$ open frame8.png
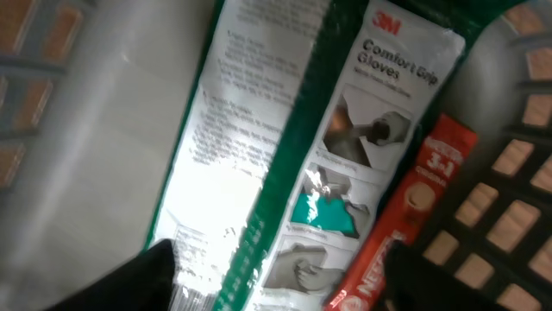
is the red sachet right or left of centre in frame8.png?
right
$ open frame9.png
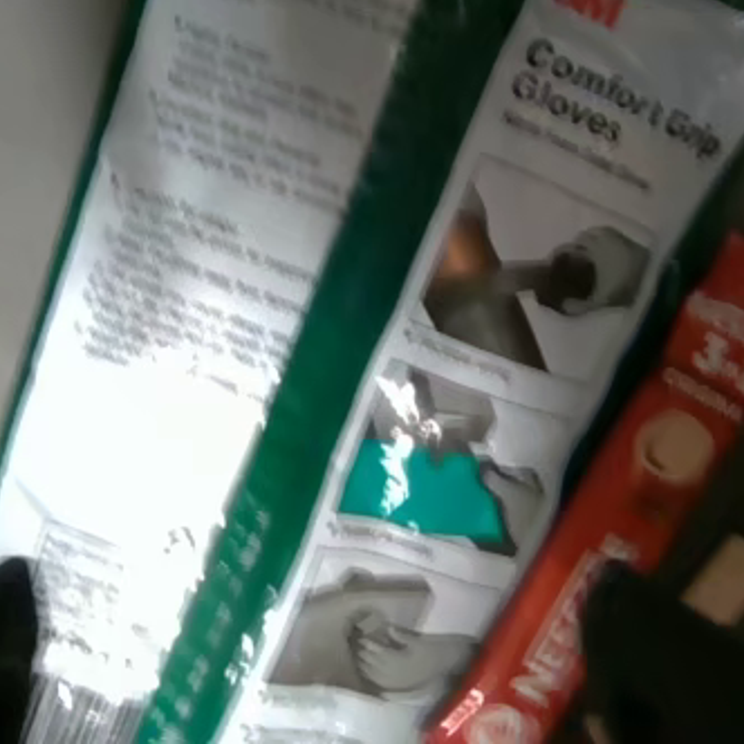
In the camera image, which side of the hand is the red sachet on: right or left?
right
